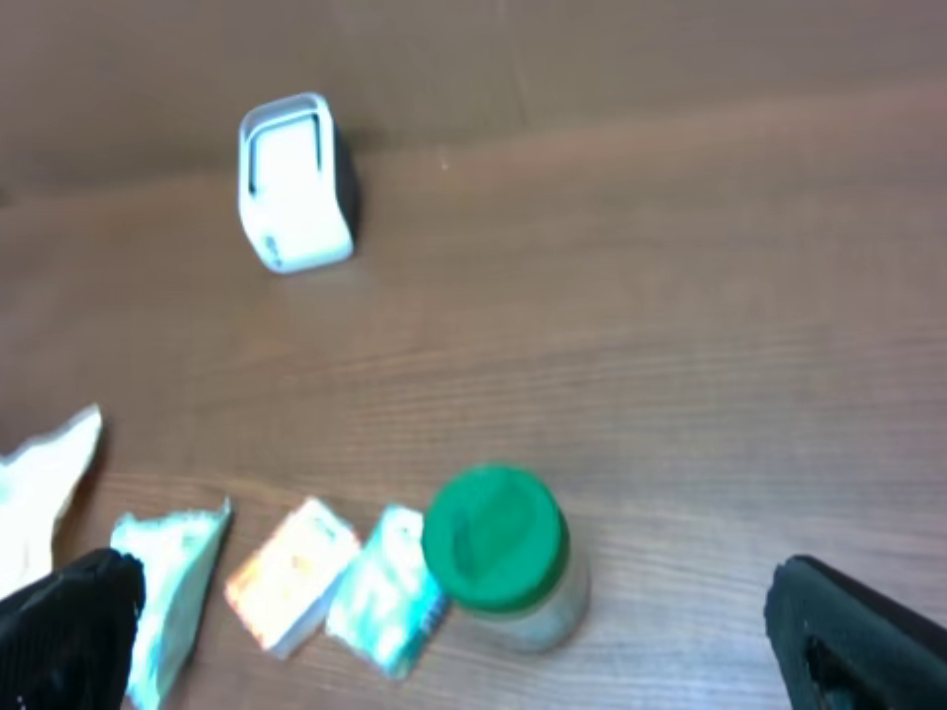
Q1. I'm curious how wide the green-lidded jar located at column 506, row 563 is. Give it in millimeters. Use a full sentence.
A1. In reality, the green-lidded jar located at column 506, row 563 is 59 mm wide.

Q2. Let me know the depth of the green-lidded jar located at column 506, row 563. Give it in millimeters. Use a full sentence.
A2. The distance between the lens and the green-lidded jar located at column 506, row 563 is 276 mm.

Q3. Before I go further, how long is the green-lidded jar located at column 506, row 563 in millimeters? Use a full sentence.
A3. The physical length of the green-lidded jar located at column 506, row 563 comes to roughly 99 mm.

